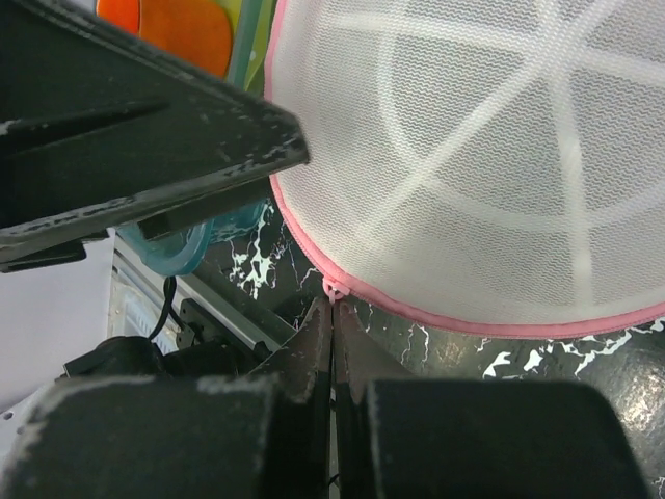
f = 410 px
1. Verify: the surface at (615, 173) has smaller depth from the camera than the surface at (162, 265). Return a boolean.
True
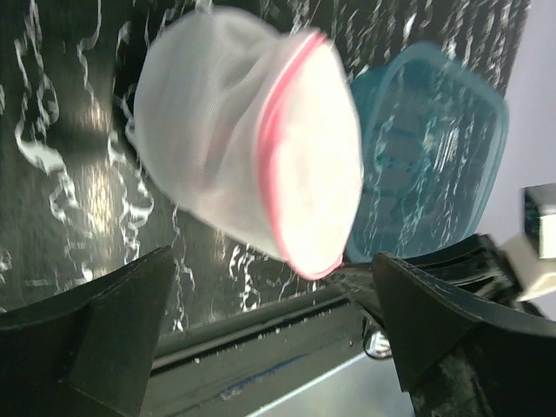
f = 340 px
2. Verify: the surface at (387, 293) has smaller depth from the camera than the surface at (77, 367). Return a boolean.
False
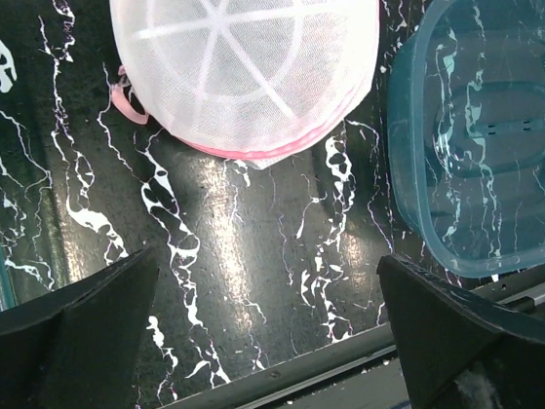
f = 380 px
3. Verify: the surface at (156, 100) has smaller depth from the camera than the surface at (479, 398). Return a boolean.
False
